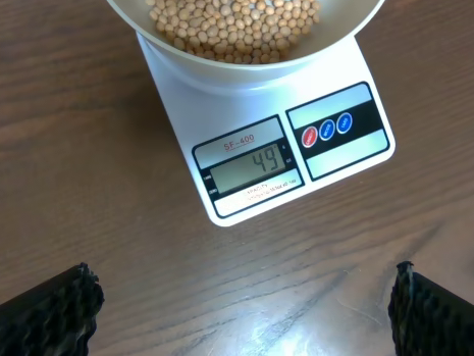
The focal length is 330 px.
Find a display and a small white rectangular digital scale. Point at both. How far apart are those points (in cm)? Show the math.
Display: at (258, 163), depth ≈ 24.3 cm
Small white rectangular digital scale: at (278, 137), depth ≈ 24.5 cm
Offset across the image ≈ 2.5 cm
Depth offset = 24.5 - 24.3 = 0.2 cm
Distance = sqrt(offset across the image^2 + depth offset^2) = sqrt(2.5^2 + 0.2^2) = 2.5 cm
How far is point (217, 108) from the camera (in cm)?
24.0
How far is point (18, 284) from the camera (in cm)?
24.1
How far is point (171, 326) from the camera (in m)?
0.25
